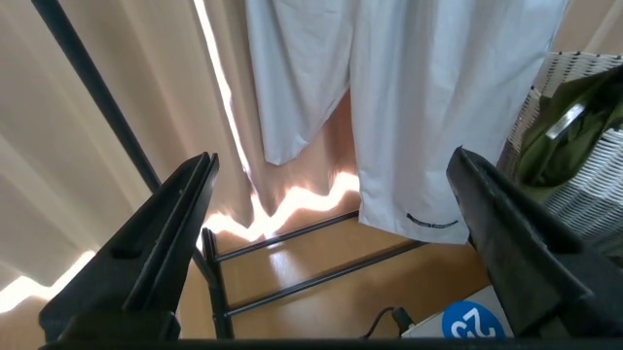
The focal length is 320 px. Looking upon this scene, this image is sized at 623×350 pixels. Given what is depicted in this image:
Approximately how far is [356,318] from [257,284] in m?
0.273

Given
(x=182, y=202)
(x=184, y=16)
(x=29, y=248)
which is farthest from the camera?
(x=29, y=248)

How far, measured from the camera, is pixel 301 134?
772mm

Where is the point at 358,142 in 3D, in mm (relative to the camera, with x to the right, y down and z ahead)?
(89, -57, 575)

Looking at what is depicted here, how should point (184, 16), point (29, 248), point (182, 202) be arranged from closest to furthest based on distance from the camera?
point (182, 202), point (184, 16), point (29, 248)

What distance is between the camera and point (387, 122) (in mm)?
531

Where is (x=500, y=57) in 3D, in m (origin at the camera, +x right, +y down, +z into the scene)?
(0.205, -0.124, 0.337)

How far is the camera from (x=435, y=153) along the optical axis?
471 mm

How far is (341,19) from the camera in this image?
46.0 cm

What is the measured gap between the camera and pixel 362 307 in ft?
2.609

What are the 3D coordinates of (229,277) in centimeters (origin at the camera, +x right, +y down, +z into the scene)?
(-21.9, 28.5, 86.7)

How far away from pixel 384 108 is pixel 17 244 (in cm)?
89.2

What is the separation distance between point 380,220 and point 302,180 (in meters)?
0.320

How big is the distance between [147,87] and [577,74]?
963 millimetres

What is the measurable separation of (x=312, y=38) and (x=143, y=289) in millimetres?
487

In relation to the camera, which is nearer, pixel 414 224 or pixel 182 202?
pixel 182 202

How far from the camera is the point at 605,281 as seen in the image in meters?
0.086

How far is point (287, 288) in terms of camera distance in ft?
2.747

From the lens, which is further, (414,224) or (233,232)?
(233,232)

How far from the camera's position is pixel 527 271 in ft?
0.331

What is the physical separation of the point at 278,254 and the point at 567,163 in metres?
0.687

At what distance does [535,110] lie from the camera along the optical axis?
60.9cm

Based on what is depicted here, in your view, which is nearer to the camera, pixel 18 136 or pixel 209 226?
pixel 18 136
